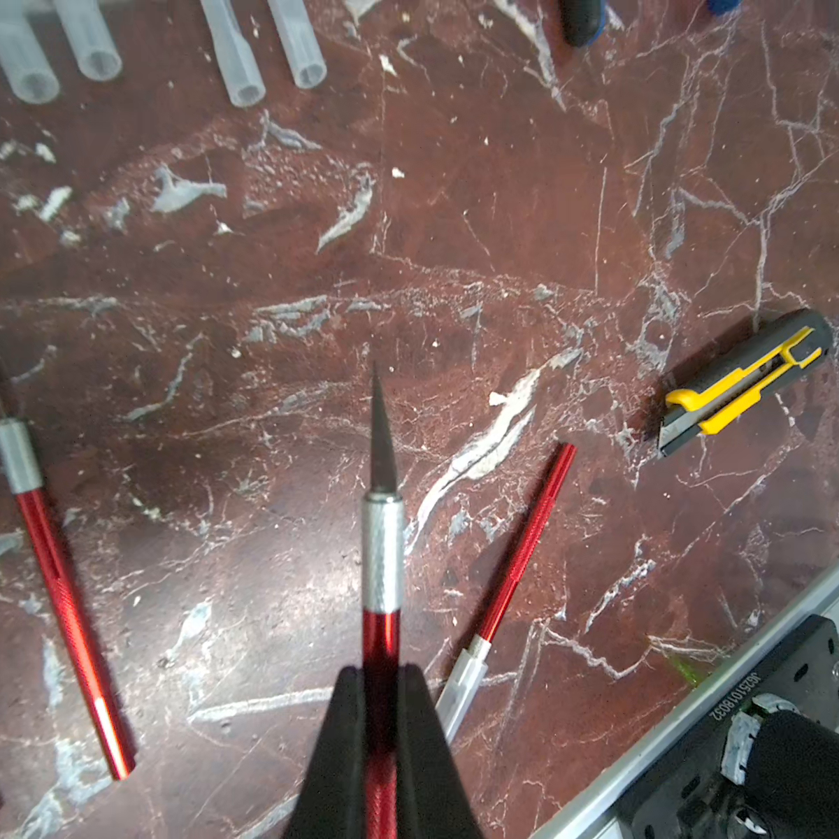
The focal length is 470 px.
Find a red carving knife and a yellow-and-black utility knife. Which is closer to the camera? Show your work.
Red carving knife: at (10, 429), depth ≈ 14.1 cm
Yellow-and-black utility knife: at (793, 342), depth ≈ 26.8 cm
Comparison: 14.1 < 26.8
Closer: red carving knife
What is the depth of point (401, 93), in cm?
19.5
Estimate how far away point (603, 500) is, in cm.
24.4
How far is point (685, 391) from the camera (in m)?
0.24
